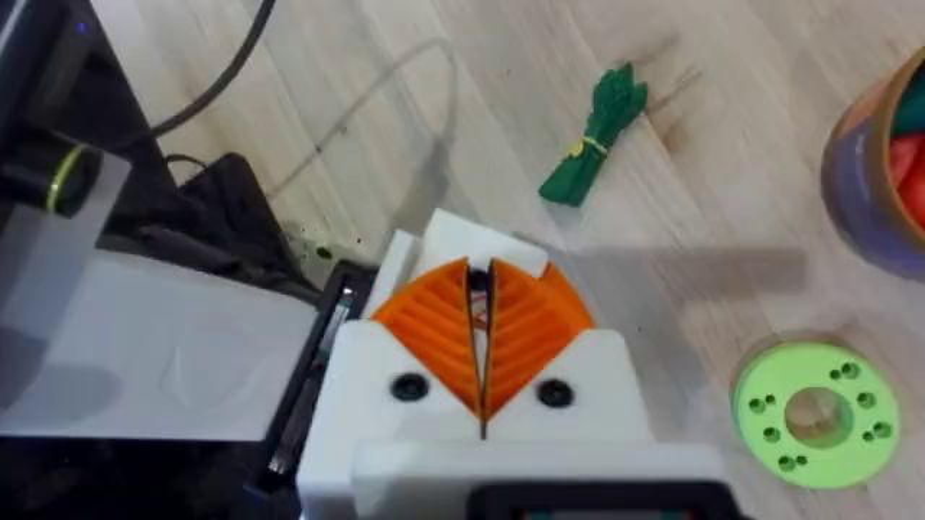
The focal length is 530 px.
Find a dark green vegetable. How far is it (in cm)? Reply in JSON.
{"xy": [594, 137], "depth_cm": 35.4}
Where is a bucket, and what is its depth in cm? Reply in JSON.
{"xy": [880, 159], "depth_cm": 25.2}
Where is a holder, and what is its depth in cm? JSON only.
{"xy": [463, 236], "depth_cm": 20.5}
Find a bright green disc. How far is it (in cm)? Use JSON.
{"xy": [810, 412], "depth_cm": 34.0}
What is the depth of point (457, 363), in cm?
15.1
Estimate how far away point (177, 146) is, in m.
0.460
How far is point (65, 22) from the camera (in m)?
0.127
